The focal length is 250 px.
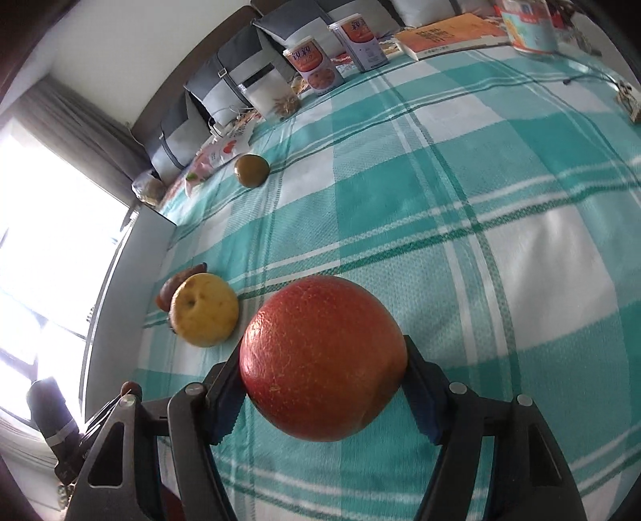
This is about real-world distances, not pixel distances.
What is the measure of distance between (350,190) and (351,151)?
60 millimetres

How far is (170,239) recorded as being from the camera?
0.475 meters

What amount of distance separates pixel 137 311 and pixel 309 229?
15.69 inches

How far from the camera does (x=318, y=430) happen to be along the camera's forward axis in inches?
2.96

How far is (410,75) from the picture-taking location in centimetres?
25.8

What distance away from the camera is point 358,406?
74mm

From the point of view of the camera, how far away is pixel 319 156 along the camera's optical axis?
0.267 metres

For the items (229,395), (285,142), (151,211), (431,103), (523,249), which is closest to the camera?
(229,395)

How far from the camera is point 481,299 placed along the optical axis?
4.55 inches

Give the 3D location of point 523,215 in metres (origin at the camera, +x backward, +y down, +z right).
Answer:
(-0.115, -0.038, 0.126)

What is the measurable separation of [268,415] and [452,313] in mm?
106

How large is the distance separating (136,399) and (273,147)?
0.398 meters

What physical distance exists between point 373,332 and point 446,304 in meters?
0.071

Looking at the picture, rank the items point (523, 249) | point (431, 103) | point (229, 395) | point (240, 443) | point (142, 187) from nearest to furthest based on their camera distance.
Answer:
point (229, 395), point (523, 249), point (240, 443), point (431, 103), point (142, 187)

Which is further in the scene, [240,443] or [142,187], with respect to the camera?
[142,187]

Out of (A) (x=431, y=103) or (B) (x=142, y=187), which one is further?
(B) (x=142, y=187)

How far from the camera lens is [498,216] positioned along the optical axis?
12.6 centimetres

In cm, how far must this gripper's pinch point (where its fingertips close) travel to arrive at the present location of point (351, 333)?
5.7

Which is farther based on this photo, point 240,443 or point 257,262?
point 257,262

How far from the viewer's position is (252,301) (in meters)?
0.217

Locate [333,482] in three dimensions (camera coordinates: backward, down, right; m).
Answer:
(-0.110, 0.124, 0.005)

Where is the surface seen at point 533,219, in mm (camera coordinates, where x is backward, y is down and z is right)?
(-110, -35, 131)

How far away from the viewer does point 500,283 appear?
11.2cm

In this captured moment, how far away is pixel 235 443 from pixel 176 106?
1709mm

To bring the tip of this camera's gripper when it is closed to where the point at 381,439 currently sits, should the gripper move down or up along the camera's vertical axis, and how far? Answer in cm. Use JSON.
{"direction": "down", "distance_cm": 5.3}

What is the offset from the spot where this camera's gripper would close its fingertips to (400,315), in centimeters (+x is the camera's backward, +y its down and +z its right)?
(-1.1, -1.3, 4.4)

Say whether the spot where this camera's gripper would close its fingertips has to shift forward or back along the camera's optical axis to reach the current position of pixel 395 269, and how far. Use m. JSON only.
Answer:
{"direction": "forward", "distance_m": 0.025}
